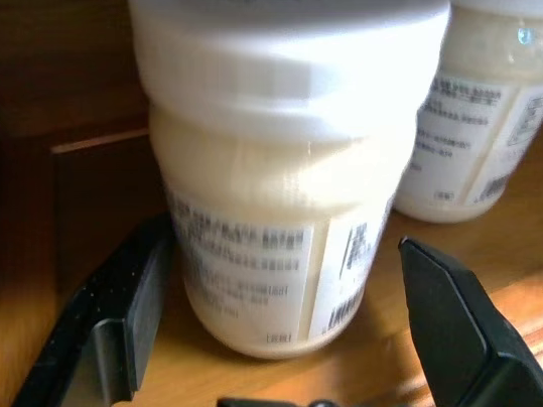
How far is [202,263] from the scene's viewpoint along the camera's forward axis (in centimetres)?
9.1

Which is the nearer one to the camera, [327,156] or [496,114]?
[327,156]

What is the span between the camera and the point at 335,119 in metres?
0.063

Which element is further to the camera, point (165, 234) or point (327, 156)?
point (165, 234)

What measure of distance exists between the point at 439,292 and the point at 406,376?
3.6cm

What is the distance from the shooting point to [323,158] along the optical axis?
6.8 centimetres

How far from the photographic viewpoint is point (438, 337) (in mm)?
88

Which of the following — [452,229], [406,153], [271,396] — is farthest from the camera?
[452,229]

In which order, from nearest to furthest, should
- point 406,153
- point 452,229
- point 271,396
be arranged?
point 406,153, point 271,396, point 452,229

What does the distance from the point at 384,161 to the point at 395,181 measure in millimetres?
11

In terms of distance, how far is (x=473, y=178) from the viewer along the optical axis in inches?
5.36

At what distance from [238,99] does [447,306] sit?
0.063 m

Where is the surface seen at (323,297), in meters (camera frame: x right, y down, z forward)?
(0.012, 0.023, 0.095)

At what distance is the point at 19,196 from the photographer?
15.8 centimetres

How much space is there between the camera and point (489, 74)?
110 millimetres

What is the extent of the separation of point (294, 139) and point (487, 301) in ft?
0.177

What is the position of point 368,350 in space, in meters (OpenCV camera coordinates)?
(0.028, 0.043, 0.116)

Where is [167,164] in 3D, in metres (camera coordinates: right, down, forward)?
(-0.020, -0.008, 0.077)

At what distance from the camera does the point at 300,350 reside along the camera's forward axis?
10.8cm

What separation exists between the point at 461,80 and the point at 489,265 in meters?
0.067

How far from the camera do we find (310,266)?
85mm
